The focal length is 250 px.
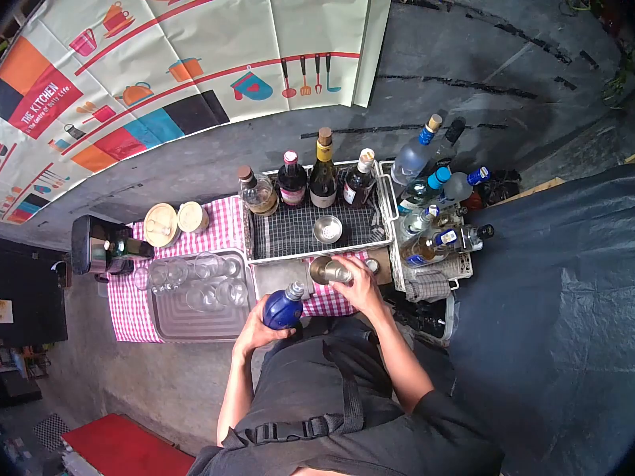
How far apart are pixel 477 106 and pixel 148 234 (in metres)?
1.090

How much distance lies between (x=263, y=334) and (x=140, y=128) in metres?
0.514

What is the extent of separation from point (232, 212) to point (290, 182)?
32.0cm

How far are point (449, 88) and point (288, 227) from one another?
577 mm

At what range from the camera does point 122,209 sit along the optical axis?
704mm

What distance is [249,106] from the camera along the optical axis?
1.337ft

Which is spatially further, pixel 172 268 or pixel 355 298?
pixel 172 268

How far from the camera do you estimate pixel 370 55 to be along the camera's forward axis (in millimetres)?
310

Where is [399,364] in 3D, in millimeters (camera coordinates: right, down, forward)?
(165, 252, 423)

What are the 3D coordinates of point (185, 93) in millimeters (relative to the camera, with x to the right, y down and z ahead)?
(-227, -249, 321)

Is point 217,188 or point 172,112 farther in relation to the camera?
point 217,188

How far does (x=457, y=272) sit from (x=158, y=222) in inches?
40.31

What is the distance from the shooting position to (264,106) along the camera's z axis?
41.7 centimetres

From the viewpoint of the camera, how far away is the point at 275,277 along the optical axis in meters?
0.694

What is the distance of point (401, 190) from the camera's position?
664mm

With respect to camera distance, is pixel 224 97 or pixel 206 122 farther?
pixel 206 122

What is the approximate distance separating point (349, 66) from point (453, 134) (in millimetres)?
318

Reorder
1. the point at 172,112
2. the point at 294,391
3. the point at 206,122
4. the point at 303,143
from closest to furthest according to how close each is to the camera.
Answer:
the point at 294,391
the point at 172,112
the point at 206,122
the point at 303,143

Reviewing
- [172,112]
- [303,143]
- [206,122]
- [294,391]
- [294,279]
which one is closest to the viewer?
[294,391]

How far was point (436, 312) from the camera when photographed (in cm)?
78.7

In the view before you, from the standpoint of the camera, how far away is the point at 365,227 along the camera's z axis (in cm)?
72.5

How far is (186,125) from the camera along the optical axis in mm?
409

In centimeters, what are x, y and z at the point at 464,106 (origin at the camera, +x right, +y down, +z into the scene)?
(35.9, -32.1, 45.4)
